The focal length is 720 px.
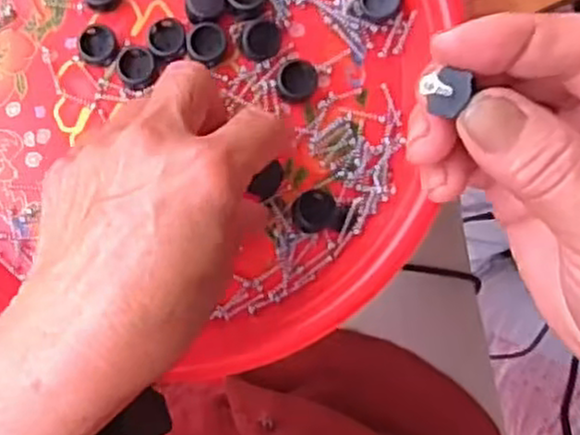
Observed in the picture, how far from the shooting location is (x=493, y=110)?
0.732 ft

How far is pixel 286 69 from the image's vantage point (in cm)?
32.0

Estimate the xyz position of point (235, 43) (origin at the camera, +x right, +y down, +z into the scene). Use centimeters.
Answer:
(-2.5, -7.5, 32.0)

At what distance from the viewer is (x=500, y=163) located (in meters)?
0.23

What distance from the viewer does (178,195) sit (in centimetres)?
22.4

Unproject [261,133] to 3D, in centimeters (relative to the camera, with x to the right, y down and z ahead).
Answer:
(-1.1, -2.8, 25.1)

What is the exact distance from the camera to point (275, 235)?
0.31 m

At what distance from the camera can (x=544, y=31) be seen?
0.720 ft

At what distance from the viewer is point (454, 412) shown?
53.0cm

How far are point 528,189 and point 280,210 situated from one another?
11.6cm

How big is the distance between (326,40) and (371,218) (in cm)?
8.0

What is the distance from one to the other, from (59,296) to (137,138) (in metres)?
0.06

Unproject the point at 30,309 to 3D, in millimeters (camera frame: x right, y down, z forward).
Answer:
(-84, 30, 220)

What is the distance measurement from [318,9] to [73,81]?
111 mm

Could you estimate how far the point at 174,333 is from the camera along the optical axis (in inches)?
8.82

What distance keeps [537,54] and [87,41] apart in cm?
18.2

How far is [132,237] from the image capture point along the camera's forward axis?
221 millimetres
